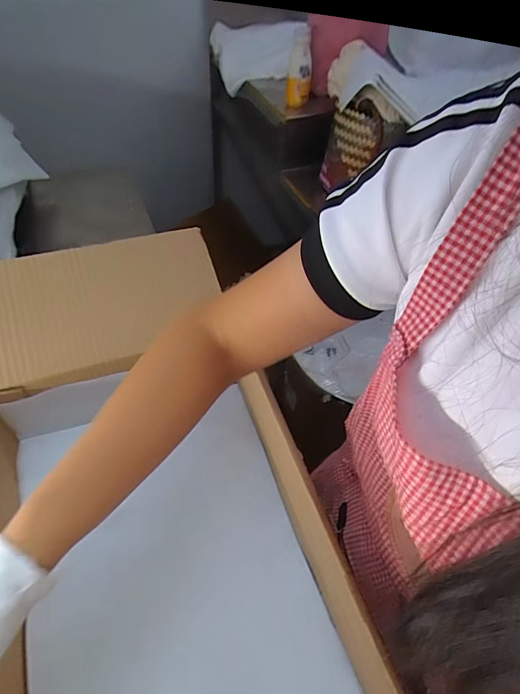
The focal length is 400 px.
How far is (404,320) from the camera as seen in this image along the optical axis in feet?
0.85

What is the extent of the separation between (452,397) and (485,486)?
0.160ft

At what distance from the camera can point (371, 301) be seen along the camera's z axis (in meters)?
0.28

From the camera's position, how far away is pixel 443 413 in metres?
0.24

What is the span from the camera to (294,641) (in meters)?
0.38

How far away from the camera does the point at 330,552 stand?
15.35 inches

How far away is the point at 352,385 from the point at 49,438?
1.954 ft

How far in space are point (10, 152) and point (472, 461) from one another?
1.07 metres

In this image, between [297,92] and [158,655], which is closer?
[158,655]

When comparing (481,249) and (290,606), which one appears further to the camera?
(290,606)

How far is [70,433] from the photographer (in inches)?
19.29

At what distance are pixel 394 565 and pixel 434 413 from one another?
176 mm

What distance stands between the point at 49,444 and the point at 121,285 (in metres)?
0.21

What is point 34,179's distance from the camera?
93.3 centimetres

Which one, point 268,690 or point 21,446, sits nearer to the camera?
point 268,690

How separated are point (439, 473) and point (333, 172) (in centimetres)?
97.5

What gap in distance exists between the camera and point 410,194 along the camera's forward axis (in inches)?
9.17

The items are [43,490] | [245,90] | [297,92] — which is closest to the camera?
[43,490]

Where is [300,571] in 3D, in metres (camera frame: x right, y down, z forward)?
(0.043, 0.236, 0.418)

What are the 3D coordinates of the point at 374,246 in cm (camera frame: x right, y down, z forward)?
(7.4, -6.5, 25.7)

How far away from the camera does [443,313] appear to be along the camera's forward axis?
235 millimetres

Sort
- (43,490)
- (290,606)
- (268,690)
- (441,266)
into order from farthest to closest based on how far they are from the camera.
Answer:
(290,606) > (268,690) > (43,490) > (441,266)

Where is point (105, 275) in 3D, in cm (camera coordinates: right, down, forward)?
(-18.8, -8.8, 48.6)
